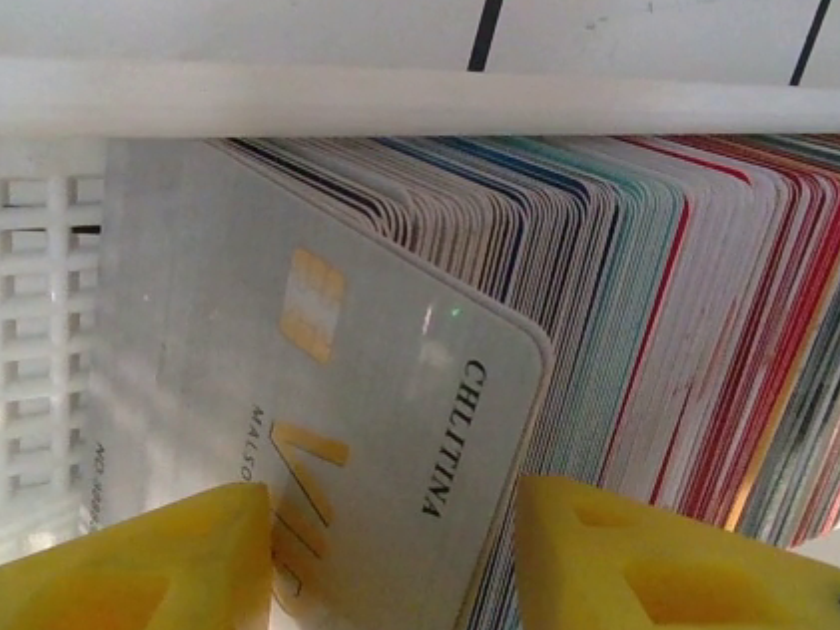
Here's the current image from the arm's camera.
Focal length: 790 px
Q: How far is it from the fingertips to the pale VIP card (inches)?
A: Looks like 1.1 inches.
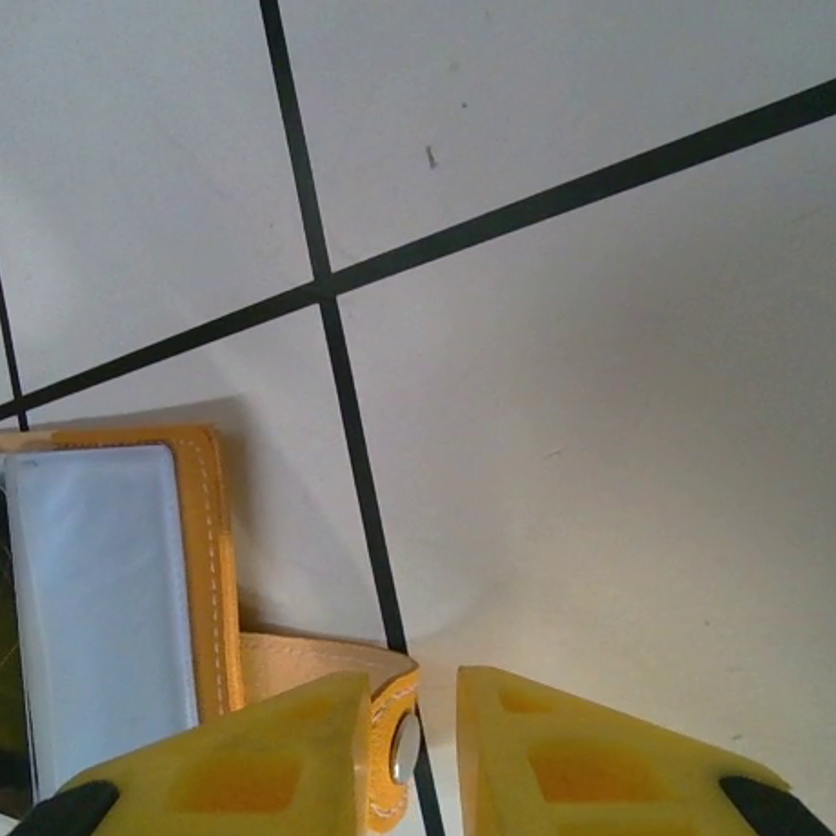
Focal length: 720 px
Q: How far is it from the fingertips to the wallet (inches)?
A: Looks like 4.0 inches.
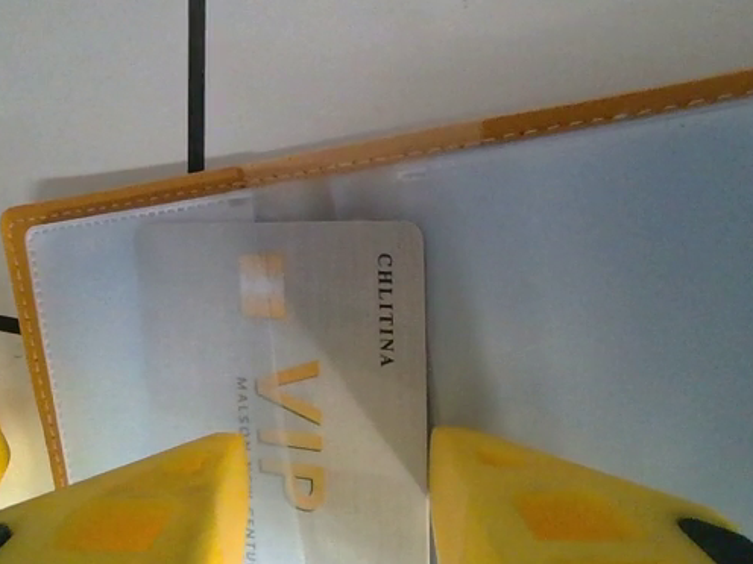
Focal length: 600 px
Q: How far is it from the fingertips to the thin credit card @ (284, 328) (inches)?
A: Looks like 0.9 inches.
